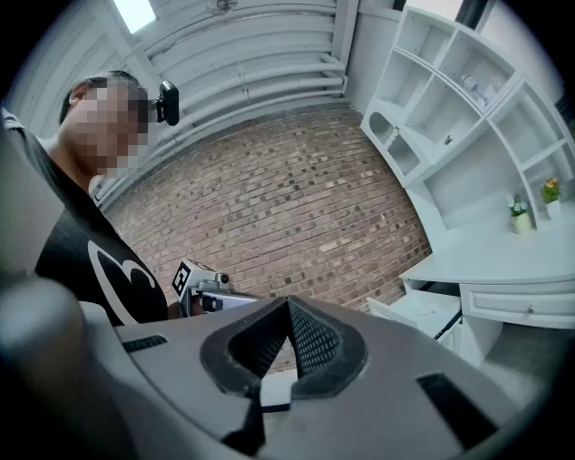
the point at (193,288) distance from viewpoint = 0.191 m
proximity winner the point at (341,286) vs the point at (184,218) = The point at (341,286)
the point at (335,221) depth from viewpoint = 0.891 m
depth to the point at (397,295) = 0.751 m
